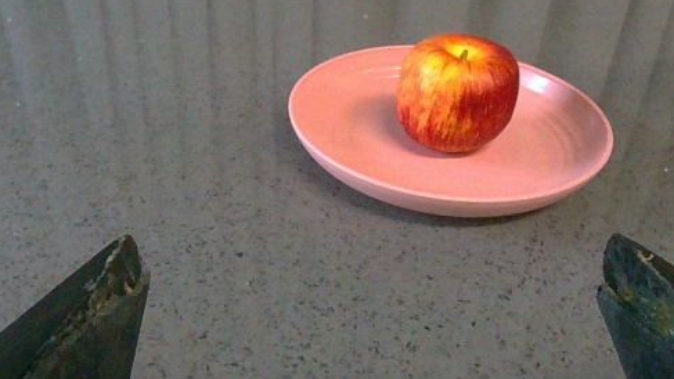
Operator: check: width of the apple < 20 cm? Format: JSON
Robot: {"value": true}
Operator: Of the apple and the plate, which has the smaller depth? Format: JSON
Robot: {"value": "apple"}
